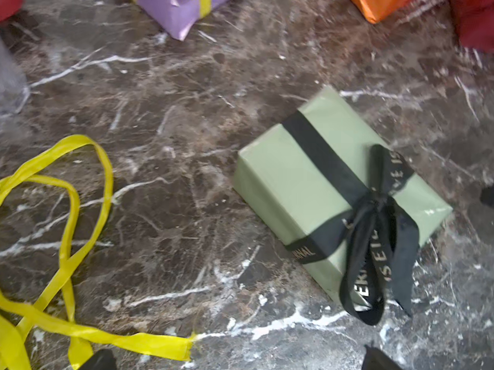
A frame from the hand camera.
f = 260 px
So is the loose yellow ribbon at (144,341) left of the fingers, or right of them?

left

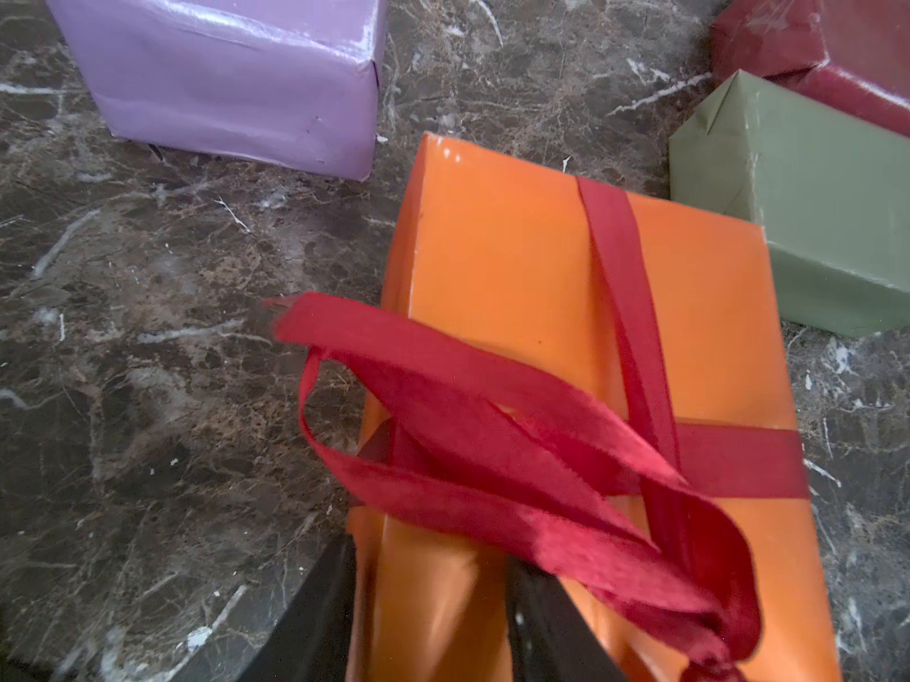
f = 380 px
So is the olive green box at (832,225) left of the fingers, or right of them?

right

